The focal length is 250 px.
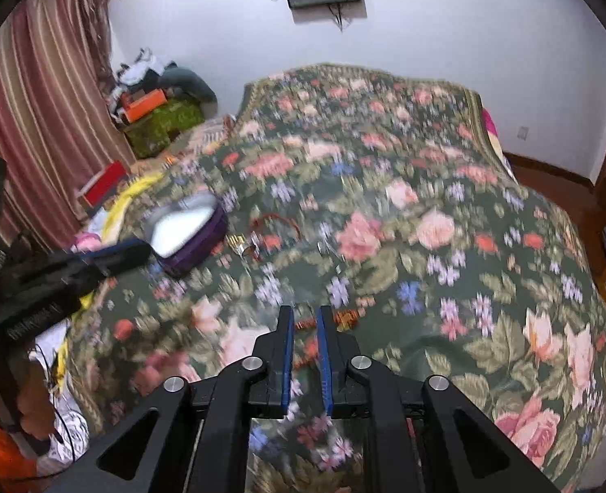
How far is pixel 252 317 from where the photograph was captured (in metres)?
0.20

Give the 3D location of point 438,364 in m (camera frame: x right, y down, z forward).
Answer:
(0.078, 0.067, 0.117)

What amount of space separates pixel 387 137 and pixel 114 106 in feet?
6.32

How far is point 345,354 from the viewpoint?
0.08 m

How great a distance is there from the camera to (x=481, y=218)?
177mm

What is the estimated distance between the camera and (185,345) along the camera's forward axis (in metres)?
0.18

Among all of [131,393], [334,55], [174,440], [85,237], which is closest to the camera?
[174,440]

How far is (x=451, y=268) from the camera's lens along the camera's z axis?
0.505ft

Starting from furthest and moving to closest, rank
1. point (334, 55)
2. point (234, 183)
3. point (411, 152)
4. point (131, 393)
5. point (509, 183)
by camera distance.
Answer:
point (334, 55) → point (411, 152) → point (234, 183) → point (509, 183) → point (131, 393)

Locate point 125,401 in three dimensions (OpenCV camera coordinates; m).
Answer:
(-0.155, 0.134, 0.147)

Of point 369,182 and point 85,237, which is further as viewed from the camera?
point 85,237

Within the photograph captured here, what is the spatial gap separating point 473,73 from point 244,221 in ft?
5.17

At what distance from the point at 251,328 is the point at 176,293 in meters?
0.09

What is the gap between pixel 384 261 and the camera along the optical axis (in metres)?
0.19

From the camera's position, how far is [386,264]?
0.19 metres

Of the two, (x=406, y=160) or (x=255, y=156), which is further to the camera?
(x=255, y=156)

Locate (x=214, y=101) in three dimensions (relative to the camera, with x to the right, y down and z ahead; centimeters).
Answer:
(-65.1, -107.0, 155.5)

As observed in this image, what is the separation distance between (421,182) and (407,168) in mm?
23

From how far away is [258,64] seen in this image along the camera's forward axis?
1.29 meters

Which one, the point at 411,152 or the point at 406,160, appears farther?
the point at 411,152

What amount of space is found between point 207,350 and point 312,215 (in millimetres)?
165

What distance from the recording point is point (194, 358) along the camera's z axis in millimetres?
177

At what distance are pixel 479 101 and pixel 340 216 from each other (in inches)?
29.04
